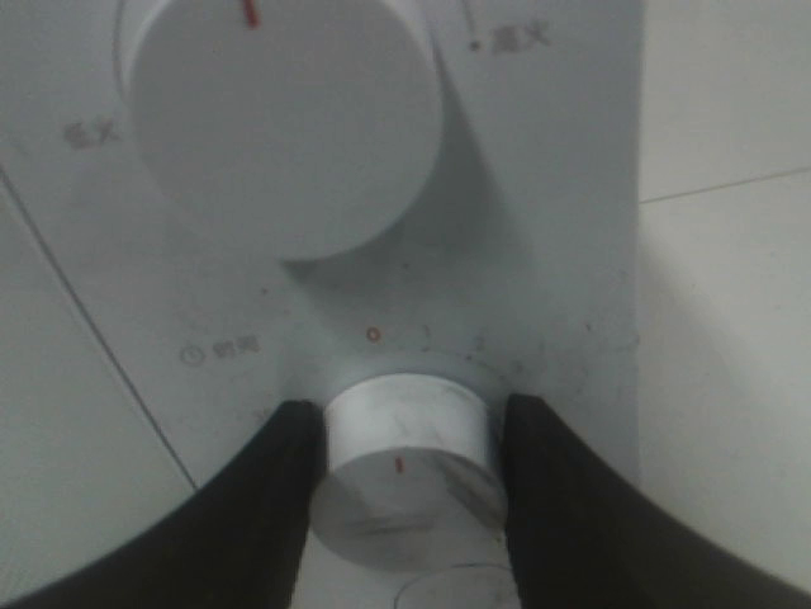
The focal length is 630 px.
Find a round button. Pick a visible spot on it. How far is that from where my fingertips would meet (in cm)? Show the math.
Where the fingertips would meet: pixel (406, 445), depth ≈ 12.0 cm
Round button: pixel (285, 117), depth ≈ 7.3 cm
Ahead = object depth - fingertip depth = 7.3 - 12.0 = -4.7 cm
Right of the fingertips ≈ -1.4 cm
Down from the fingertips ≈ -5.0 cm
Straight-line distance = √(ahead² + right² + down²) = √((-4.7)² + (-1.4)² + (-5.0)²) = 7.0 cm
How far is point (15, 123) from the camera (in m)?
0.089
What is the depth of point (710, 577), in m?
0.064
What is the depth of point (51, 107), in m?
0.088
